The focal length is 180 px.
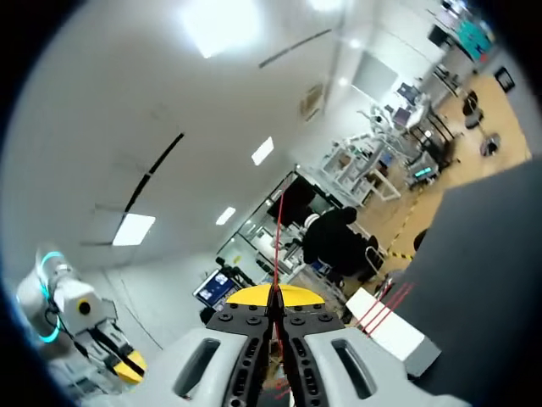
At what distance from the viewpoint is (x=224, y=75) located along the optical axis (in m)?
1.481

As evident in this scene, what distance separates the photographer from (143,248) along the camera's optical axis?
2434mm

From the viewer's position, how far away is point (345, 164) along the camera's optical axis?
439.2 centimetres

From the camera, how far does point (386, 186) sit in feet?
10.541

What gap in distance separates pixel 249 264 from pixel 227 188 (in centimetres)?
283.2

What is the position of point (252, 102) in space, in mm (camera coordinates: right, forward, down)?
(-326, 2227, -1503)

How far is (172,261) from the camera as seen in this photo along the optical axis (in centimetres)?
359.4

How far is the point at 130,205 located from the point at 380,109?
13.392 ft

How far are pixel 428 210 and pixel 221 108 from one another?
276.4 cm

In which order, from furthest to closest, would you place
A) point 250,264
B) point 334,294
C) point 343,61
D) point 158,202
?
point 250,264 → point 343,61 → point 158,202 → point 334,294

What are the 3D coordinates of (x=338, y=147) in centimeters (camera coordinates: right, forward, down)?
(171.6, 449.4, -162.6)

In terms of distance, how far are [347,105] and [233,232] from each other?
571.6cm

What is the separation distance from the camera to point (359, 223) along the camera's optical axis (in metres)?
3.558

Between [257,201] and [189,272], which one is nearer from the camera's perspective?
[189,272]

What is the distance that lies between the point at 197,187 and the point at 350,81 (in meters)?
5.218

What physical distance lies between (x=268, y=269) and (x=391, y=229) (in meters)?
3.921

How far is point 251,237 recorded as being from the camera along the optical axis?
19.575ft

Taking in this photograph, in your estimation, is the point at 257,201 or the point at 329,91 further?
the point at 257,201

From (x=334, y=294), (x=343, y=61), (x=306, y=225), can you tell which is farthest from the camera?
(x=343, y=61)

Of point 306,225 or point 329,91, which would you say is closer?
point 306,225

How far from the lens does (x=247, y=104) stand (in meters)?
2.193

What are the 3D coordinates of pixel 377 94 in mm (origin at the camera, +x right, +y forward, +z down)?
(3060, 3935, -3394)

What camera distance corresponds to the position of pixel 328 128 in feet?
15.391
